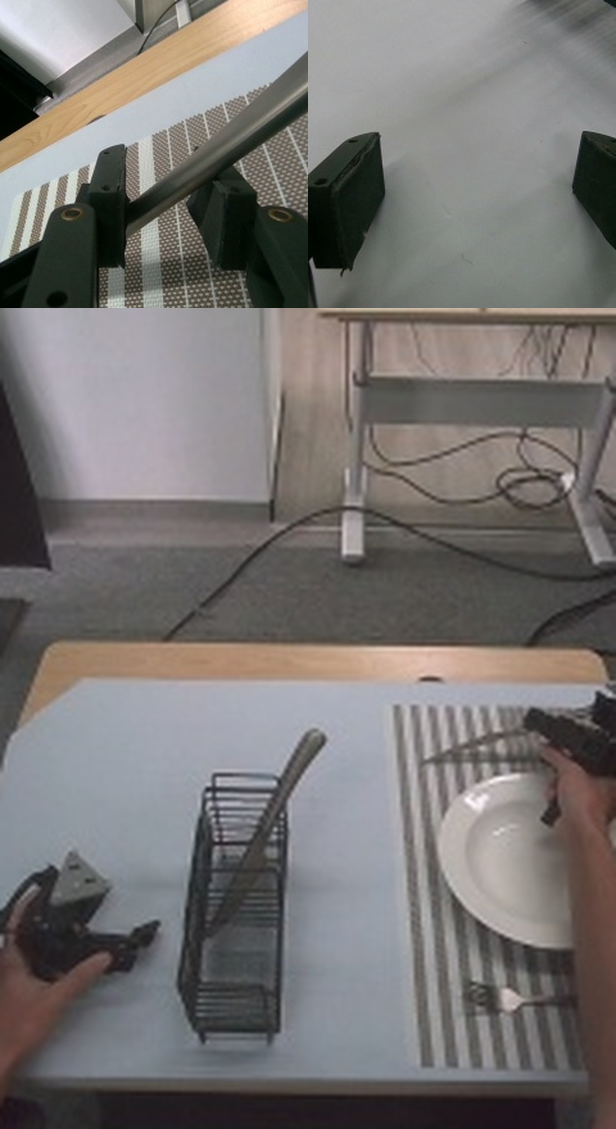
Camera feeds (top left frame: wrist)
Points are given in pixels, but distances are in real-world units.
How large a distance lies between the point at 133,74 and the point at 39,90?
5.789 feet

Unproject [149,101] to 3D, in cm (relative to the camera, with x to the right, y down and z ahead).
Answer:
(-0.4, -3.9, 21.0)

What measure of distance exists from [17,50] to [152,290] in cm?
187.9

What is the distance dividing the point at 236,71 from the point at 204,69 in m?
0.025

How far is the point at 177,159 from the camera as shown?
167 mm

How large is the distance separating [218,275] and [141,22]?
177.0 centimetres

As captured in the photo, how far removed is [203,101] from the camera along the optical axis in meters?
0.179

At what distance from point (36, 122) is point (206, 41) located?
9.23 inches

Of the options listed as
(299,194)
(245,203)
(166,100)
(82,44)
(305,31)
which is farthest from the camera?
(82,44)

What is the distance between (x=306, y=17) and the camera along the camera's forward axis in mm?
169

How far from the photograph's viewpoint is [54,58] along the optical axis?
5.668 ft

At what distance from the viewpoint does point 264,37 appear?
17.9 centimetres

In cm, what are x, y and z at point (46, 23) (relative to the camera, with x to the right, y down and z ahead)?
(-61.1, -74.2, 154.2)

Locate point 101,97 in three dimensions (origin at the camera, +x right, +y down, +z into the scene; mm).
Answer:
(-55, -61, 293)

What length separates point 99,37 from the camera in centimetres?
164.3

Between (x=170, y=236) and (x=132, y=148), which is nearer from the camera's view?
(x=170, y=236)

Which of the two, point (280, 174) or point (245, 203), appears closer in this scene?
point (245, 203)

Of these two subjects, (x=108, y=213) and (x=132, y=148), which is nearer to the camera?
(x=108, y=213)

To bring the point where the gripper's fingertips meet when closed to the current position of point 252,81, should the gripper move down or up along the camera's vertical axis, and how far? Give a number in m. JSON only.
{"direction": "up", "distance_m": 0.051}

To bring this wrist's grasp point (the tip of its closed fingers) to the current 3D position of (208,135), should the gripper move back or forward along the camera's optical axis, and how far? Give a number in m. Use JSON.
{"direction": "forward", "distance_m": 0.051}

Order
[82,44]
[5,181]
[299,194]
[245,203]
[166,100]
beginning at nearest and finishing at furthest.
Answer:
[245,203], [299,194], [166,100], [5,181], [82,44]

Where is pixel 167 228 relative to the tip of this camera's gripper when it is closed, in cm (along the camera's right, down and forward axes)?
(0.6, 3.0, 3.5)

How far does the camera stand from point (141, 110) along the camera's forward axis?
210mm

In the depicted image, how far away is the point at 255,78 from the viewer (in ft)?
0.545

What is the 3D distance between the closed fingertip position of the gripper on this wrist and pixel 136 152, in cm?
7.9

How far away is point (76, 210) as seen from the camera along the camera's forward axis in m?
0.073

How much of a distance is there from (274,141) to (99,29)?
5.481 feet
